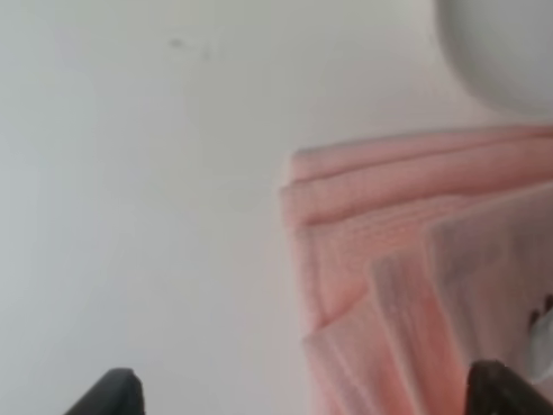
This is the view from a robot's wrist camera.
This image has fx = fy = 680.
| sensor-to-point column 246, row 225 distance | 198 mm |
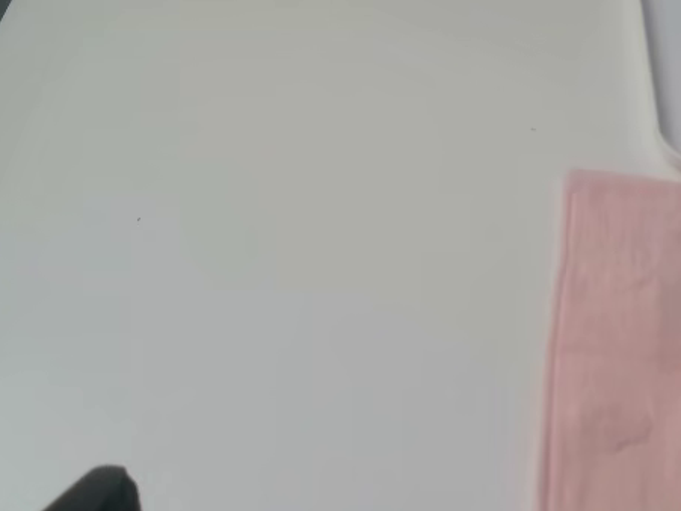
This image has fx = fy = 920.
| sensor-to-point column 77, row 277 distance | 476 mm |
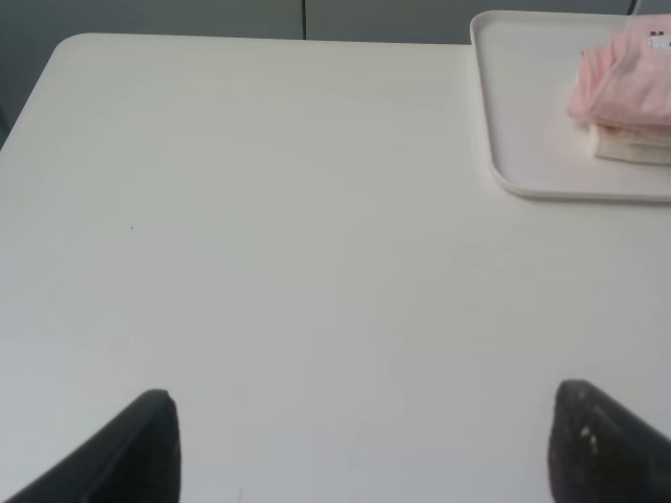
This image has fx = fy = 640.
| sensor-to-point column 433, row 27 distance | 755 mm |
